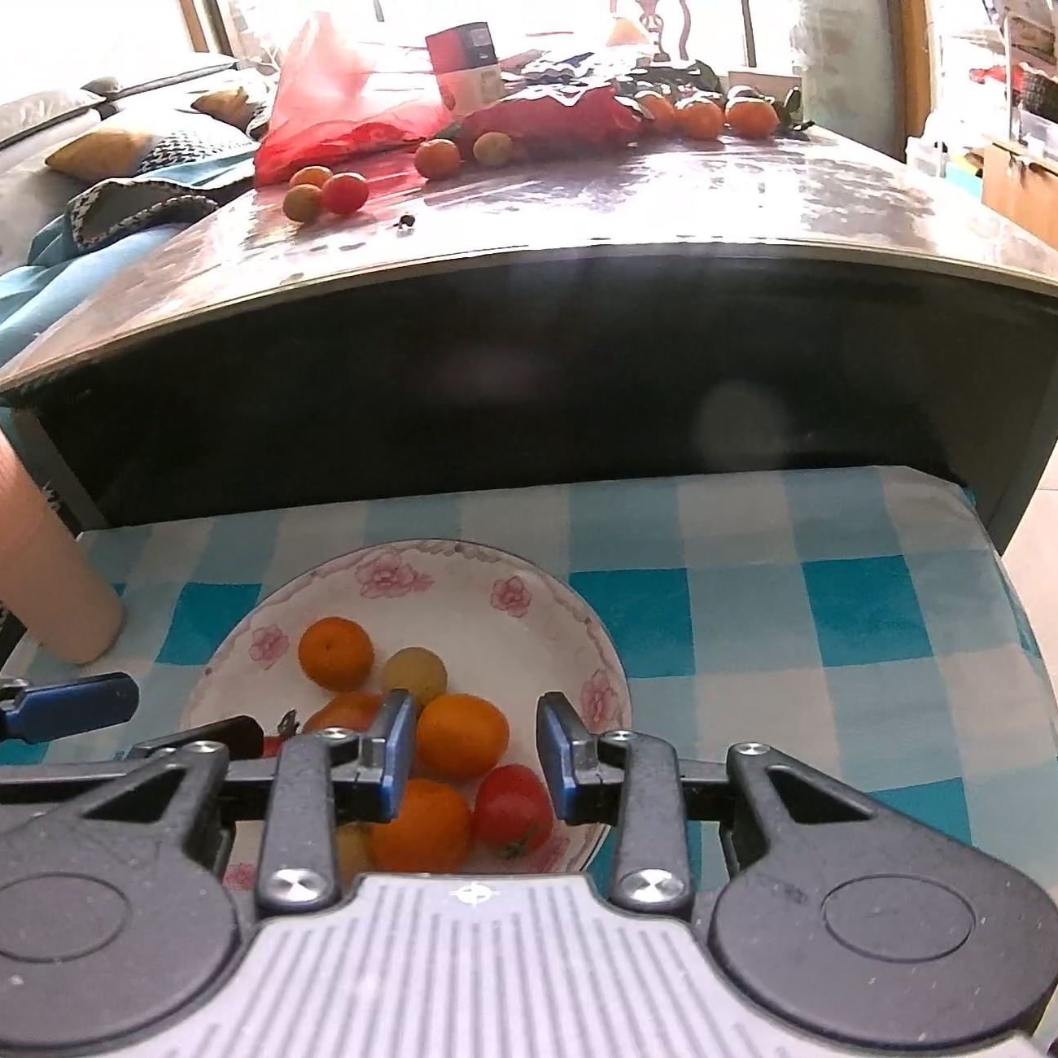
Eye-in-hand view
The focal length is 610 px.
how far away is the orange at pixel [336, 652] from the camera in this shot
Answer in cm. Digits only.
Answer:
24.9
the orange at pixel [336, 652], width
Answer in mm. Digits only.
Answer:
33
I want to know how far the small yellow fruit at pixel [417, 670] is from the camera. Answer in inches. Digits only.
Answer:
9.3
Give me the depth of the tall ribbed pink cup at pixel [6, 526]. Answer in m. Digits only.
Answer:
0.238
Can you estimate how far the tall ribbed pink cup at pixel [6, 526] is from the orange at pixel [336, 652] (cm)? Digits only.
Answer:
18.6
